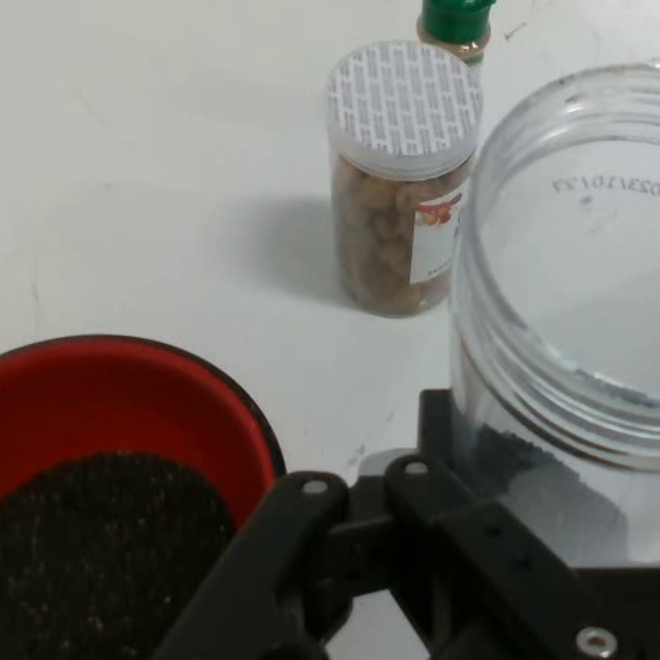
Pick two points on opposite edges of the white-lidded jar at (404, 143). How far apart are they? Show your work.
Real span ~ 13.1 cm
Endpoints: (404, 41), (404, 313)
Span in pixels = 313 - 41 = 272 px
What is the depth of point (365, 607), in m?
0.354
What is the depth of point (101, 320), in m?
0.417
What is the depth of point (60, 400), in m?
0.352
